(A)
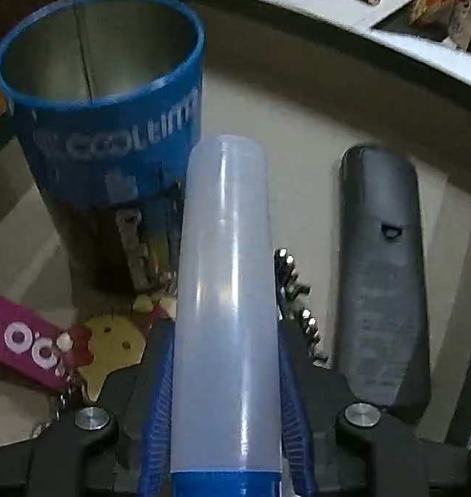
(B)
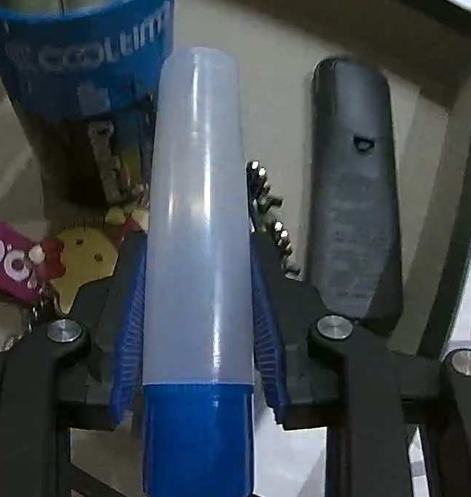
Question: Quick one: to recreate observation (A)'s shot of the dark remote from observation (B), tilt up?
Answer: yes

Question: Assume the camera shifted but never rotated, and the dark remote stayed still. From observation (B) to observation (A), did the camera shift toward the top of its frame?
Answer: yes

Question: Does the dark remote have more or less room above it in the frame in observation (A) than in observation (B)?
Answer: more

